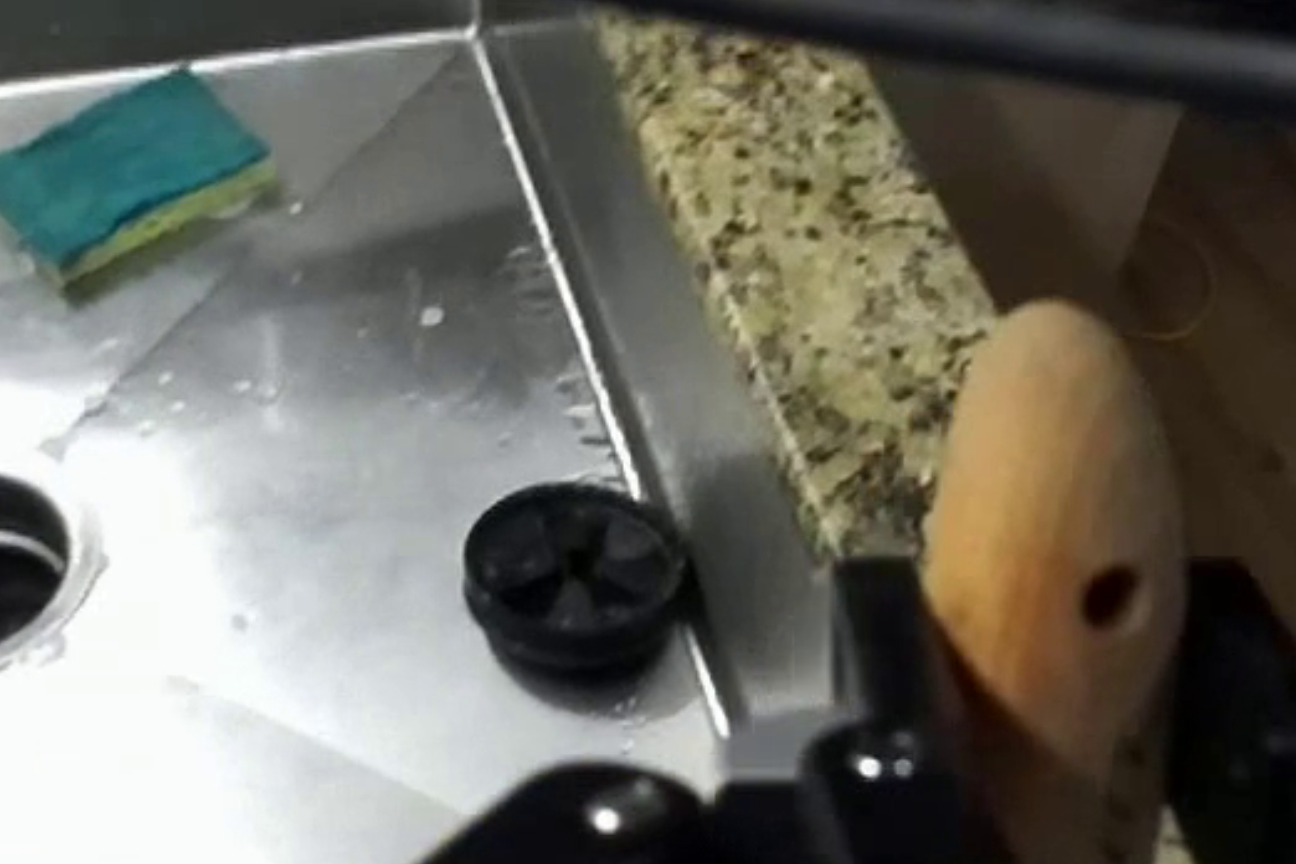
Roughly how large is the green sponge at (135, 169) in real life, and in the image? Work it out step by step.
Physical size ≈ 11.1 cm
Endpoints: (10, 228), (237, 122)
Size in pixels = √((237 - 10)² + (228 - 122)²) = 251 px
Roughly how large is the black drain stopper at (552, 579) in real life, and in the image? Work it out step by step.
Physical size ≈ 8.3 cm
Endpoints: (465, 579), (686, 579)
Size in pixels = 686 - 465 = 221 px
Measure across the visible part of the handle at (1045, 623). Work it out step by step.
Physical size ≈ 2.1 cm
Endpoints: (932, 610), (1178, 640)
Size in pixels = √((1178 - 932)² + (640 - 610)²) = 248 px
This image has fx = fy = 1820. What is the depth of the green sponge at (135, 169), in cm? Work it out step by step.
Depth = focal length × physical size / size in pixels = 1820 × 11.1 / 251 = 80.5 cm
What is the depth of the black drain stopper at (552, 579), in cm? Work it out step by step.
Depth = focal length × physical size / size in pixels = 1820 × 8.3 / 221 = 68.4 cm
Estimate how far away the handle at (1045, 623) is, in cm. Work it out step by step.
Depth = focal length × physical size / size in pixels = 1820 × 2.1 / 248 = 15.4 cm
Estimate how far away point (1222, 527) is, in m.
1.68
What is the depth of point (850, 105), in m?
0.67
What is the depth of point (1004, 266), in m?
1.60
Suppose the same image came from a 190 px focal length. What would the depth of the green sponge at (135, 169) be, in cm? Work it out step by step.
Depth = focal length × physical size / size in pixels = 190 × 11.1 / 251 = 8.4 cm
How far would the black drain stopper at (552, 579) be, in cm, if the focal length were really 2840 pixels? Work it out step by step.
Depth = focal length × physical size / size in pixels = 2840 × 8.3 / 221 = 106.7 cm
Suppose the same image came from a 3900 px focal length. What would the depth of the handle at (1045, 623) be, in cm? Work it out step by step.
Depth = focal length × physical size / size in pixels = 3900 × 2.1 / 248 = 33.0 cm
